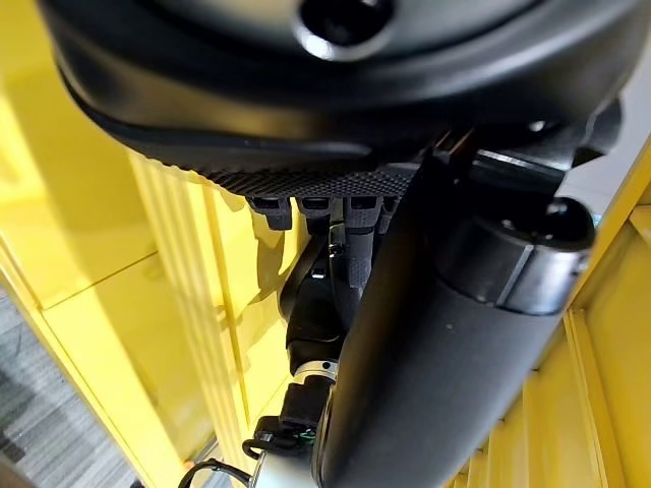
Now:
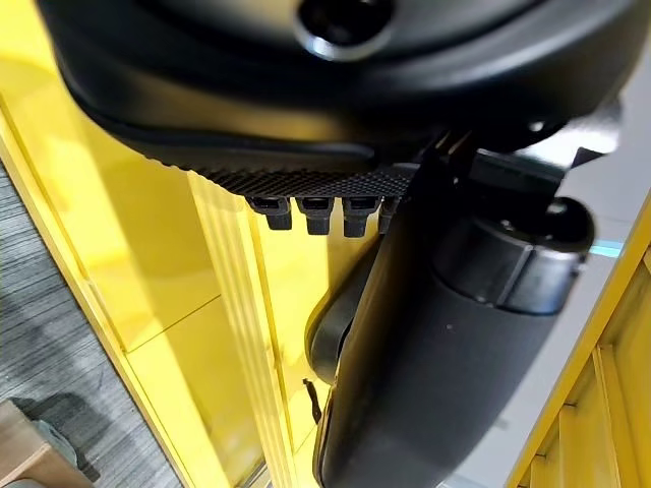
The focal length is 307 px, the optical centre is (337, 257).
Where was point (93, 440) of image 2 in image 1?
[13, 415]
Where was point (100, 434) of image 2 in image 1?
[22, 408]
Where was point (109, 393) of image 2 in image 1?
[31, 361]
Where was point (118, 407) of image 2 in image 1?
[43, 376]
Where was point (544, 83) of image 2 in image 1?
on the gripper
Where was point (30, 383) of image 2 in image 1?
out of view
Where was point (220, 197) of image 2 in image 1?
hidden
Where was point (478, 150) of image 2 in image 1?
on the gripper
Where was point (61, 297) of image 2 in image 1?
out of view
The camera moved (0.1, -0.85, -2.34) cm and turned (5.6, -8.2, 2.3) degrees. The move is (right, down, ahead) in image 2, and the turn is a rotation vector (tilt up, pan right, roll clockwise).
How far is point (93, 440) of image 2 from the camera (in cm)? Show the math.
In image 1: (13, 415)
Lens distortion: small
Corrected for the turn = (13, 415) rotated by (-5.6, 8.2, -2.3) degrees = (87, 443)
Parallax in x = 87 - 93 = -6 px, too small to triangulate
Depth ≈ 68.4 cm
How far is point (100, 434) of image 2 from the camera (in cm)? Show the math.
In image 1: (22, 408)
Lens distortion: small
Corrected for the turn = (22, 408) rotated by (-5.6, 8.2, -2.3) degrees = (94, 437)
Parallax in x = 94 - 100 = -6 px, too small to triangulate
Depth ≈ 69.5 cm
